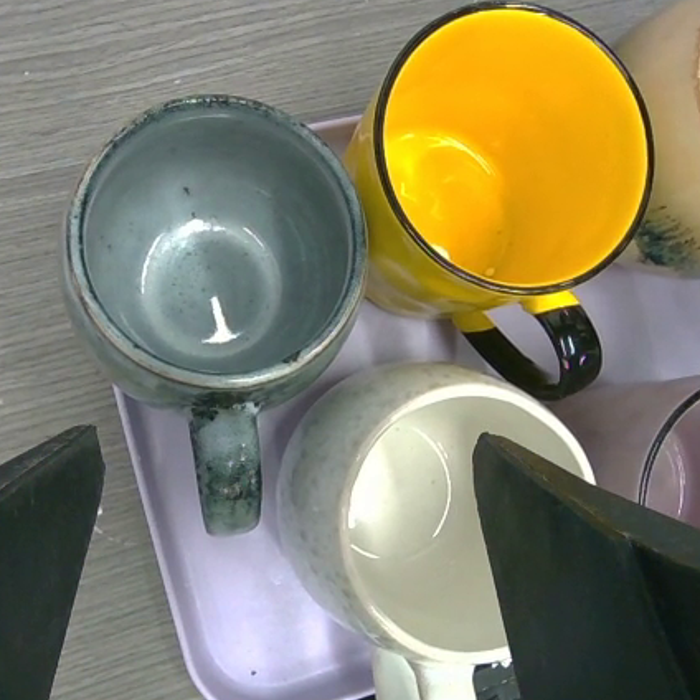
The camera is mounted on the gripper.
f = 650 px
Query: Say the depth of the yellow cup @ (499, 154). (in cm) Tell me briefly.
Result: Roughly 25.9 centimetres from the viewpoint.
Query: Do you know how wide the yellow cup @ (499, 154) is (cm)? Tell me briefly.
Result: Just about 9.0 centimetres.
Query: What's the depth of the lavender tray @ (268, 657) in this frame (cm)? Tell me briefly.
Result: Roughly 25.3 centimetres.
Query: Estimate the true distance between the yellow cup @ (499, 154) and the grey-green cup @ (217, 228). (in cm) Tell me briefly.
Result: Straight line: 11.7 centimetres.
